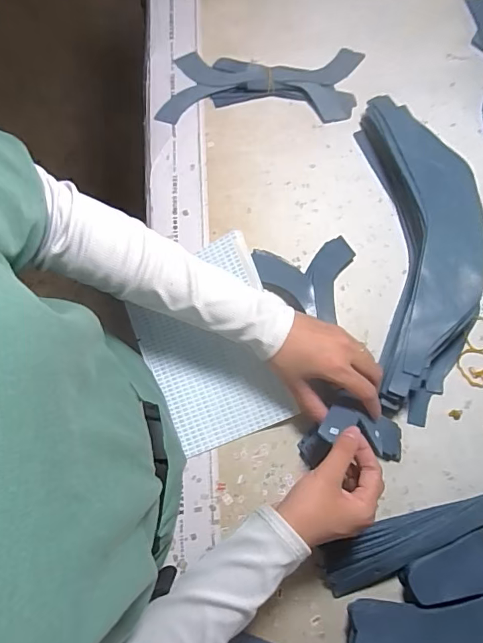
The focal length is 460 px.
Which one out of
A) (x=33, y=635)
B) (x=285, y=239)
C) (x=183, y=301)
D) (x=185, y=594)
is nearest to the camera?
(x=33, y=635)

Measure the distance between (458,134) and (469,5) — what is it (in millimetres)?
188

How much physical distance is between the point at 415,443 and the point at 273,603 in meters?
0.21

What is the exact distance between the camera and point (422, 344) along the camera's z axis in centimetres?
44.6

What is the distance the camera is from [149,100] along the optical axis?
57.5 cm

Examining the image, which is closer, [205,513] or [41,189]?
[41,189]

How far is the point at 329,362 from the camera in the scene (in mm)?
400

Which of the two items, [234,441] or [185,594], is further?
[234,441]

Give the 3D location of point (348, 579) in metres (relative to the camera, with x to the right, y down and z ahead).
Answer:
(0.100, 0.244, 0.420)

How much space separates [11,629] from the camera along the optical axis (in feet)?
0.52

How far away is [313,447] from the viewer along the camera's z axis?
45.3 cm

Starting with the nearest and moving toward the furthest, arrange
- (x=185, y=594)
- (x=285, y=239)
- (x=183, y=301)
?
(x=185, y=594)
(x=183, y=301)
(x=285, y=239)

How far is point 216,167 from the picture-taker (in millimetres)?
551

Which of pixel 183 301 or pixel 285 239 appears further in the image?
pixel 285 239

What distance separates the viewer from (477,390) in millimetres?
483

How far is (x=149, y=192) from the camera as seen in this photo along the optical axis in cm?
54.2

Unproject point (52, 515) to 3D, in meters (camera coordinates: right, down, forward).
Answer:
(-0.080, 0.082, 0.191)

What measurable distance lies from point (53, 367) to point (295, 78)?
497 millimetres

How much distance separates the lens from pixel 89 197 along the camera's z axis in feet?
1.30

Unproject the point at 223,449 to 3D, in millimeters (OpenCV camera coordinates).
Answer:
(-18, 129, 458)

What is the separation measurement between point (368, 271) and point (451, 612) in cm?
34.2

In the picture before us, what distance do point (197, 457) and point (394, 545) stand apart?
20.4cm

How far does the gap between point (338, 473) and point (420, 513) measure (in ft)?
0.46
